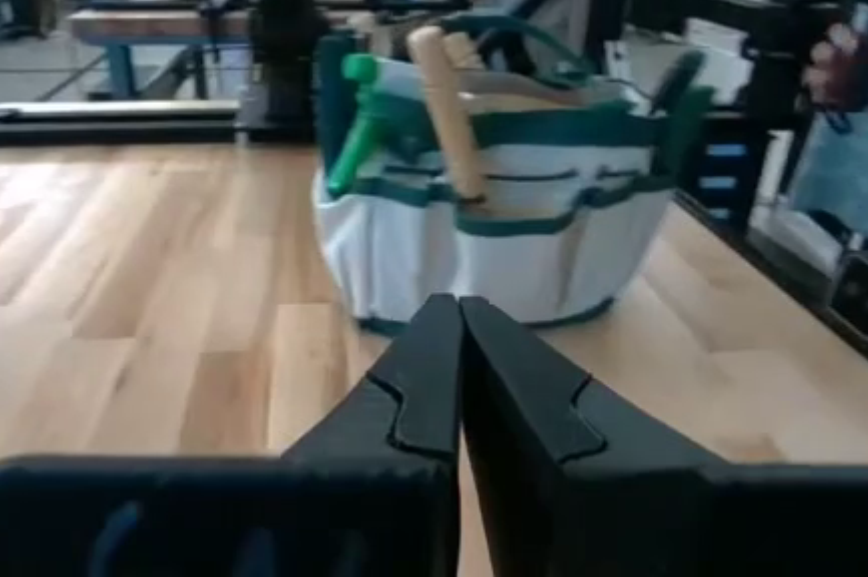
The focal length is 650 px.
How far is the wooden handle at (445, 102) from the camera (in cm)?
34.7
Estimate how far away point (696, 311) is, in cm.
44.0
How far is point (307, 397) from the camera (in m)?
0.360
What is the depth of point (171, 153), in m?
0.730
